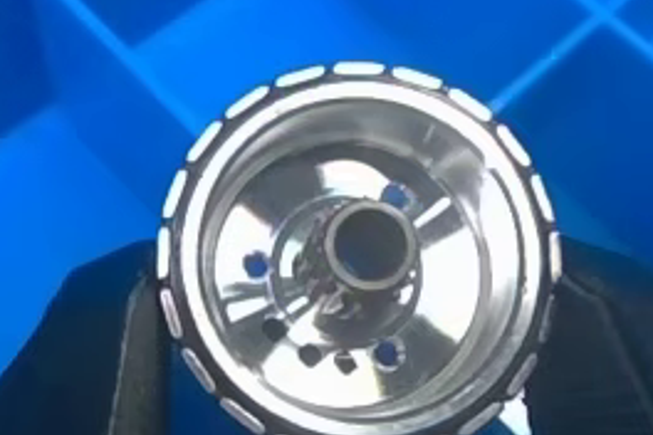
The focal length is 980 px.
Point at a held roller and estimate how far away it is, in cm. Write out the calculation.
Pixel: (359, 265)
Edges: (165, 225), (550, 302)
Size in the image = sqrt((550 - 165)^2 + (302 - 225)^2) = 393 px
Actual size: about 3.8 cm
Depth = focal length * actual size / size in the image = 980 * 3.8 / 393 = 9.5 cm
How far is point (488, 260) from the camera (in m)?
0.096
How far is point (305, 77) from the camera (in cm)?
9.9
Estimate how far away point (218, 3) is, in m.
0.166
